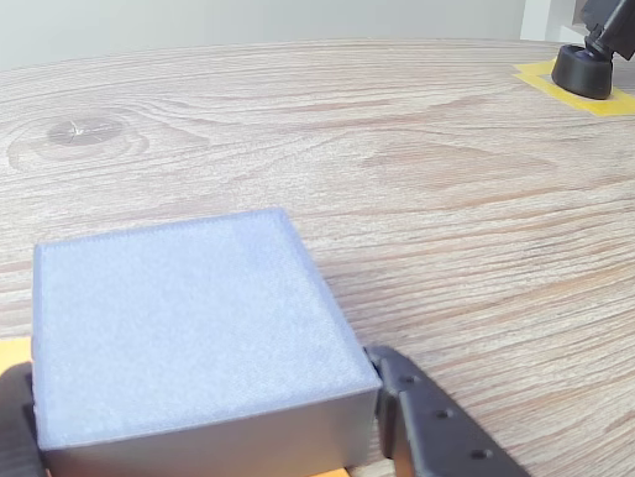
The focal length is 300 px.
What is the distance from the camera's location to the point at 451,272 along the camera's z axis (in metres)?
0.17

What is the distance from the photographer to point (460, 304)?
0.514 ft

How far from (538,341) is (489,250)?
0.170 feet

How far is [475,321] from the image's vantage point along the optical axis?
0.15 meters

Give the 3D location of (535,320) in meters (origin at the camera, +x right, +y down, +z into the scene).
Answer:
(0.104, 0.039, 0.154)

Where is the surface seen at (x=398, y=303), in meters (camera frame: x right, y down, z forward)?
(0.039, 0.032, 0.154)

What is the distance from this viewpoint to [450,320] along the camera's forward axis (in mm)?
150

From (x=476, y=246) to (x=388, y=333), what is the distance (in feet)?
0.26

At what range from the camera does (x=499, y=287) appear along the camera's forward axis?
0.541 ft

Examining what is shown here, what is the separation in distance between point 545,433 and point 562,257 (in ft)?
0.33

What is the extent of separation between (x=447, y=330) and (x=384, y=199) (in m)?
0.09

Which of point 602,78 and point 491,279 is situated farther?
point 602,78

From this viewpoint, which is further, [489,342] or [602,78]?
[602,78]

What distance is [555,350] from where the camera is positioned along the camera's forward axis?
0.478ft

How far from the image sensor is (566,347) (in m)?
0.15

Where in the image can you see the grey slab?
(190,335)

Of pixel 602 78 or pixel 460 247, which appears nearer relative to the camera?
pixel 460 247

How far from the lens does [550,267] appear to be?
0.18 m
